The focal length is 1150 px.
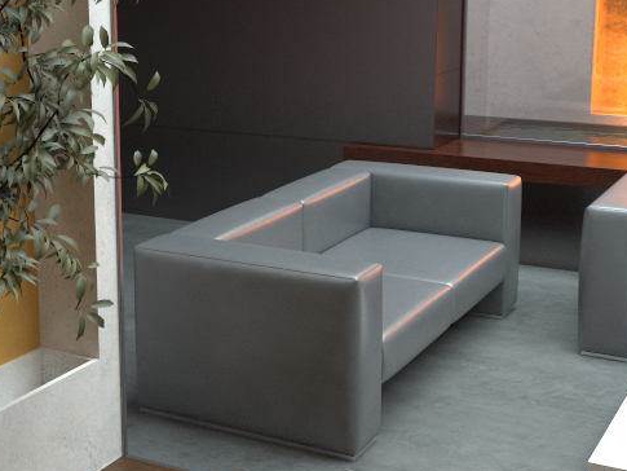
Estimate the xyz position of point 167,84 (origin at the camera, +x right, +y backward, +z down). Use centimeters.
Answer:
(-93, -722, -96)

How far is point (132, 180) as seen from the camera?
751cm

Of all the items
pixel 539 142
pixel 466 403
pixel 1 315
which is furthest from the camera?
pixel 539 142

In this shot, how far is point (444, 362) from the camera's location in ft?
16.4

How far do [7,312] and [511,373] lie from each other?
85.6 inches

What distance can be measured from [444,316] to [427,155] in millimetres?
1954

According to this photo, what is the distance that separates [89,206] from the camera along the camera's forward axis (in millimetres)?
3690

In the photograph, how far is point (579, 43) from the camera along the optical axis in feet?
21.5

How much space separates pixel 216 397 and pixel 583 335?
1.75 m

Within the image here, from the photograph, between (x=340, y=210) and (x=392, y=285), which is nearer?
(x=392, y=285)

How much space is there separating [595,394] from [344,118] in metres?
2.60

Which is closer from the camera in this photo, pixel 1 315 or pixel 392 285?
pixel 1 315

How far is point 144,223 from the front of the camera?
7325 mm

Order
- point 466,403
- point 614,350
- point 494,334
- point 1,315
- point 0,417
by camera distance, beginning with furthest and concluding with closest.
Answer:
point 494,334
point 614,350
point 466,403
point 1,315
point 0,417

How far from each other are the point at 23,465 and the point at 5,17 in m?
1.36

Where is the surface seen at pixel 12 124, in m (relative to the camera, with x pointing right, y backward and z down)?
(-0.97, -3.63, -0.36)

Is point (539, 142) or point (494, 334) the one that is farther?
point (539, 142)

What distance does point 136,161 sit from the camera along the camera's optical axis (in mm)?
3548

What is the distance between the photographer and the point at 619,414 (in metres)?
4.11

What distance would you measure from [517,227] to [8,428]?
2.89 meters

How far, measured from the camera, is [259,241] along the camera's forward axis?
4.64 m

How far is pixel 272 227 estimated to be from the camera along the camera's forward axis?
15.5ft

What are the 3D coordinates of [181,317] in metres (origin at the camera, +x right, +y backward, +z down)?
(-0.48, -4.17, 0.30)
